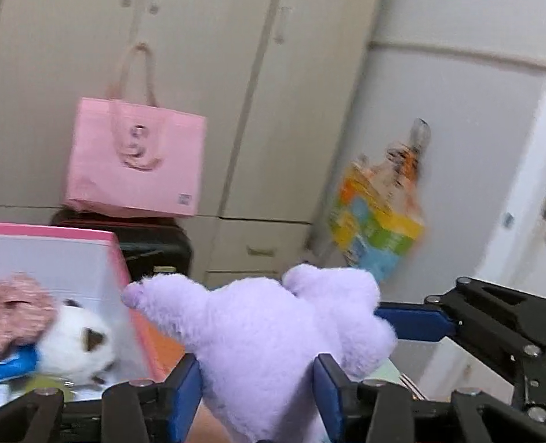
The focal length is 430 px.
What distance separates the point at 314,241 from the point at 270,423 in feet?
4.425

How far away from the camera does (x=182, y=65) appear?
105.2 cm

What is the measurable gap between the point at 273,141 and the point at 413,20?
1.874 feet

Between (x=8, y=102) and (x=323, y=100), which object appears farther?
(x=323, y=100)

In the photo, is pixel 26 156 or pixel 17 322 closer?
pixel 17 322

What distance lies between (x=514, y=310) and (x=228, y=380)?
137mm

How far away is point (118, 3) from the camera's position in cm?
90.7

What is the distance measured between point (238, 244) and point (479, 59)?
89.5 centimetres

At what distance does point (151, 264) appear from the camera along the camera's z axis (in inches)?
38.57

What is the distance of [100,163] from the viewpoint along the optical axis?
938mm

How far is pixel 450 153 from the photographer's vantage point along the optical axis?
99.8 cm

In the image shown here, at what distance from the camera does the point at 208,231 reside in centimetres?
129.8

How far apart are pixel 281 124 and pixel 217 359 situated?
116.5 cm

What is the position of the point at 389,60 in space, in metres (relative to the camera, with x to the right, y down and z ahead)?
(0.361, -0.503, 1.244)

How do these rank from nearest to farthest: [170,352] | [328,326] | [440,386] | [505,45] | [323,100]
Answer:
[328,326], [170,352], [505,45], [440,386], [323,100]

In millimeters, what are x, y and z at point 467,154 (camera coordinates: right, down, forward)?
(459, -165, 946)

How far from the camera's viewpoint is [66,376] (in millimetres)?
311

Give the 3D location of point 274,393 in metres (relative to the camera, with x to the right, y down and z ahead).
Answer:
(0.001, 0.061, 0.145)

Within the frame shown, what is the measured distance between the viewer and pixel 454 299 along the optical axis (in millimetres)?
199

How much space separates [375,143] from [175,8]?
0.682 metres

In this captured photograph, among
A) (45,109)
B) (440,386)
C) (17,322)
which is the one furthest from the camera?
(440,386)

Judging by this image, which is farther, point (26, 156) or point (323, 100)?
point (323, 100)

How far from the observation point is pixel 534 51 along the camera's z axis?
2.537 feet
